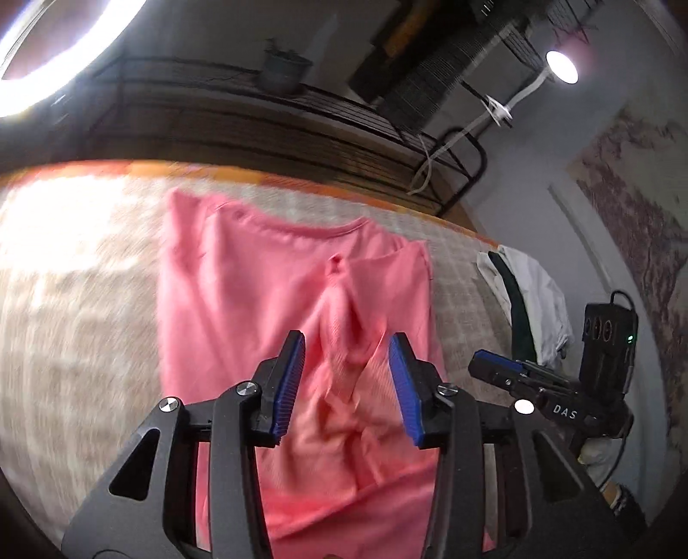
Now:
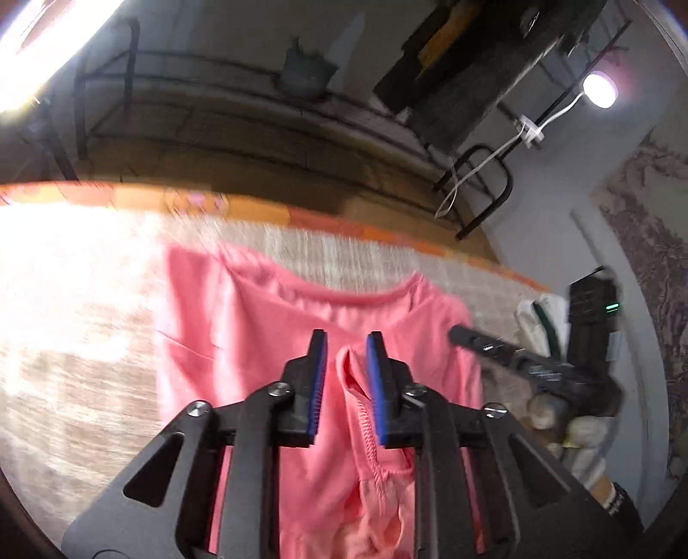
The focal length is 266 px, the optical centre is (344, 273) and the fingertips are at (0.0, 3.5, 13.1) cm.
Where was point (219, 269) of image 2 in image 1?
[207, 209]
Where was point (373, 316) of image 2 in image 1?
[325, 244]
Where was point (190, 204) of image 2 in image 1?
[188, 172]
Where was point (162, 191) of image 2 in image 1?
[168, 165]
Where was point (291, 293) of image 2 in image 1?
[260, 225]
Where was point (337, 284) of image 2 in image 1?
[297, 222]
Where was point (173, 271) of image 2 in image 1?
[173, 208]
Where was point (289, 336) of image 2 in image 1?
[256, 252]
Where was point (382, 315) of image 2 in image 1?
[334, 243]
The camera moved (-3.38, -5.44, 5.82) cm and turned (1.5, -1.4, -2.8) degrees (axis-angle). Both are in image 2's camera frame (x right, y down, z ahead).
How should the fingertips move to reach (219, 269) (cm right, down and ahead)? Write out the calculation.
In image 1: (207, 209)
Lens distortion: too large to triangulate
Depth: about 14.2 cm
Right of the camera: about -7.2 cm
Down from the camera: about -0.2 cm
From the fingertips = (right, down, depth) - fingertips = (-7.2, -0.2, 14.2) - (0.0, 3.5, 13.1) = (-7.2, -3.7, 1.1) cm
Between the fingers? no
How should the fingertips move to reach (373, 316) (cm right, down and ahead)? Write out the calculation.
In image 1: (325, 244)
Lens distortion: small
Corrected for the turn = (325, 244) rotated by (-1.5, 1.4, 2.8) degrees = (333, 250)
Disparity in y = 250 - 316 = -66 px
Pixels from centre = 250 - 273 = -23 px
Depth = (focal length * move down - pixels from centre * move ahead) / disparity = (266 * (-5.44) - (-23) * 5.82) / (-66) = (-1447.04 - (-133.86)) / (-66) = -1313.18 / (-66) = 19.9 cm
Right of the camera = (x - centre x) * depth / focal length = (373 - 344) * 19.9 / 266 = 2.2 cm
Down from the camera = (y - centre y) * depth / focal length = (316 - 273) * 19.9 / 266 = 3.2 cm
From the fingertips = (right, down, depth) - fingertips = (2.2, 3.2, 19.9) - (0.0, 3.5, 13.1) = (2.2, -0.3, 6.8) cm
Between the fingers? no
